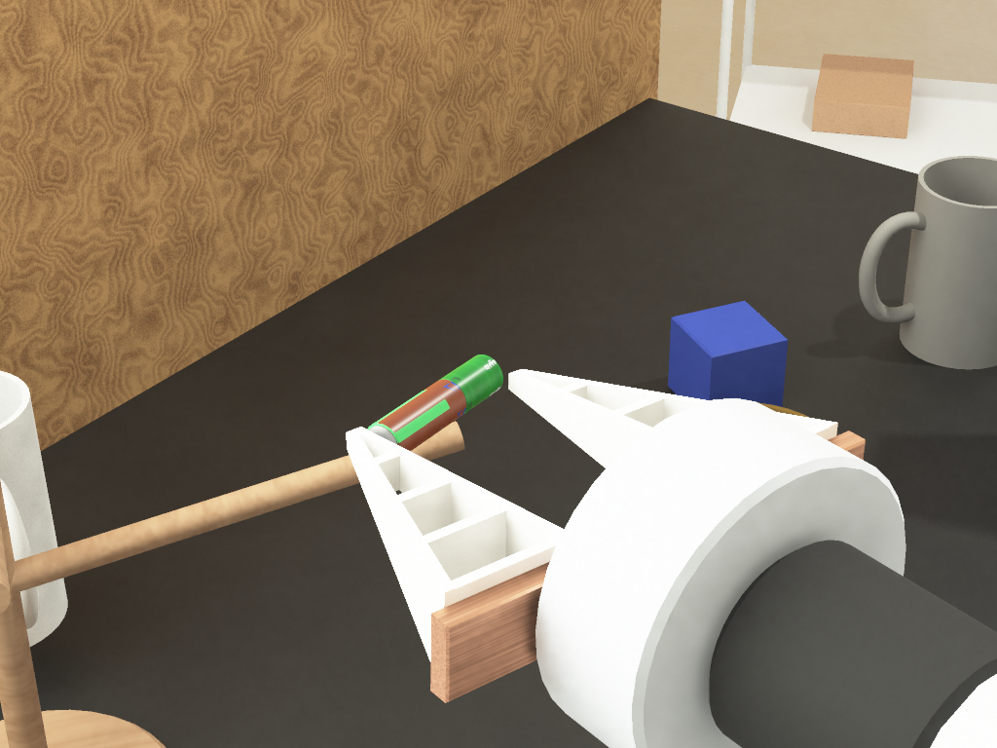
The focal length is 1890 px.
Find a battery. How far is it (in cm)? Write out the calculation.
Pixel: (440, 403)
Opposite edges: (427, 388), (450, 422)
Size in the image = √((450 − 427)² + (422 − 388)²) = 41 px
Actual size ≈ 1.0 cm
Depth = focal length × actual size / size in the image = 1890 × 1.0 / 41 = 46.1 cm
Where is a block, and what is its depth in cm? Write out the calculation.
Pixel: (727, 355)
Opposite edges: (669, 346), (786, 355)
Size in the image = √((786 − 669)² + (355 − 346)²) = 117 px
Actual size ≈ 6.7 cm
Depth = focal length × actual size / size in the image = 1890 × 6.7 / 117 = 108.2 cm
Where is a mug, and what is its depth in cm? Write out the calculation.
Pixel: (944, 265)
Opposite edges: (927, 165), (927, 361)
Size in the image = 361 − 165 = 196 px
Actual size ≈ 11.7 cm
Depth = focal length × actual size / size in the image = 1890 × 11.7 / 196 = 112.8 cm
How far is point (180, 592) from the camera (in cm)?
94.6
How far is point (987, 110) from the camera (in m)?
2.155
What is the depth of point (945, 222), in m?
1.081
